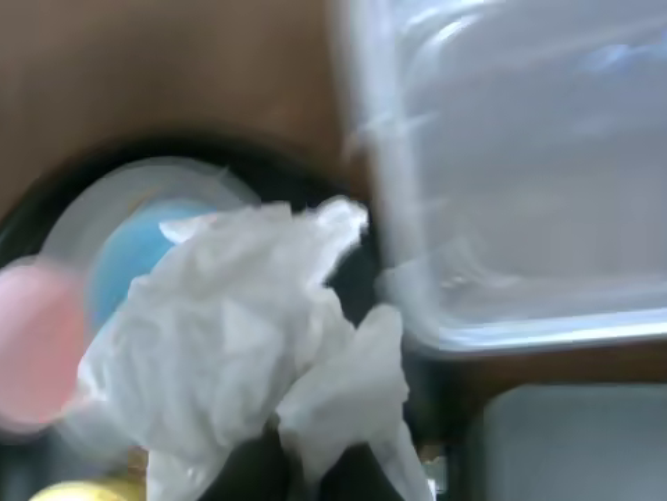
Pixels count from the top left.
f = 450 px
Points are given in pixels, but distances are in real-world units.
The estimated distance from the spot at pixel (649, 92) to the spot at pixel (596, 146) is 1.4 inches.
The estimated distance from the spot at pixel (109, 473) to the spot at pixel (664, 267) is 13.3 inches.
The estimated distance from the spot at pixel (425, 425) to the spot at pixel (400, 50) is 8.4 inches.
